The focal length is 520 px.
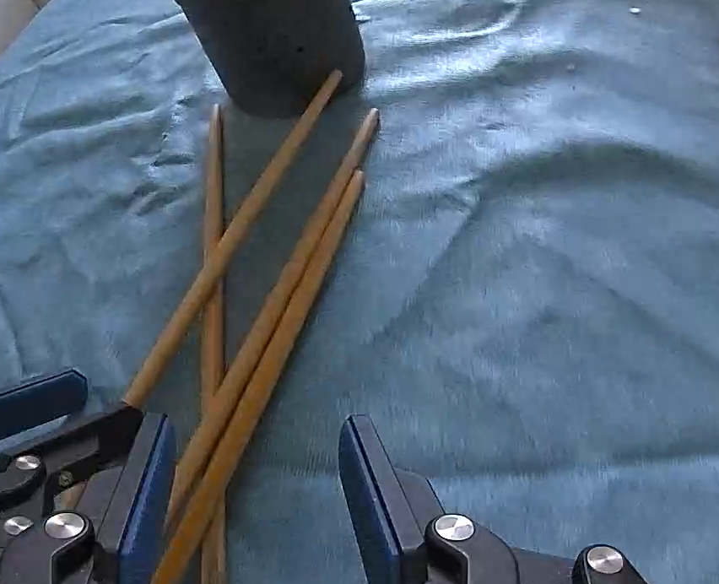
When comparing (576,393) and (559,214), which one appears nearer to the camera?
(576,393)

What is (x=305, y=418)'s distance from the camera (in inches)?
6.38

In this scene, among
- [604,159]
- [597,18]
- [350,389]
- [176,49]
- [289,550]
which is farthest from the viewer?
[176,49]

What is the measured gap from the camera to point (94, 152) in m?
0.261

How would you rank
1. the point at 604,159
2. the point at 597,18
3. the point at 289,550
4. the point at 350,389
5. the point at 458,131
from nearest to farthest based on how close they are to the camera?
1. the point at 289,550
2. the point at 350,389
3. the point at 604,159
4. the point at 458,131
5. the point at 597,18

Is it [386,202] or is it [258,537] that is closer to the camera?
[258,537]

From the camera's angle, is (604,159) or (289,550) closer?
(289,550)

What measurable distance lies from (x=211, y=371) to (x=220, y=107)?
14.9cm

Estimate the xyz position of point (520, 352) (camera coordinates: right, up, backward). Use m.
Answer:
(0.052, -0.019, -0.160)

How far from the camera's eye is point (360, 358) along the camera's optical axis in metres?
0.169

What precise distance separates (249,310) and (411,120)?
0.110 meters

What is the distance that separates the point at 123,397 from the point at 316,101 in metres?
0.149

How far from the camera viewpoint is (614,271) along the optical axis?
0.545 feet

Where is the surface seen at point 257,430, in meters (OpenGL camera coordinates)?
(-0.032, -0.045, -0.163)

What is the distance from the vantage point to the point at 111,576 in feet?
0.199

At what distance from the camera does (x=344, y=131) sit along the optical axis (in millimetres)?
225

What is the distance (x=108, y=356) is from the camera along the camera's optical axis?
189mm

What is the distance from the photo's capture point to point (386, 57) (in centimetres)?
24.6

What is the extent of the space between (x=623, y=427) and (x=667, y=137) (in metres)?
0.127

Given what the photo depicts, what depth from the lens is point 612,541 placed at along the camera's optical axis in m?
0.124

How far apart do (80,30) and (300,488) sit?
434 millimetres

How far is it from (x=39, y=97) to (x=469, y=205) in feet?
1.096

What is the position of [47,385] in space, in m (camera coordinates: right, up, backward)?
(-0.110, -0.034, -0.159)
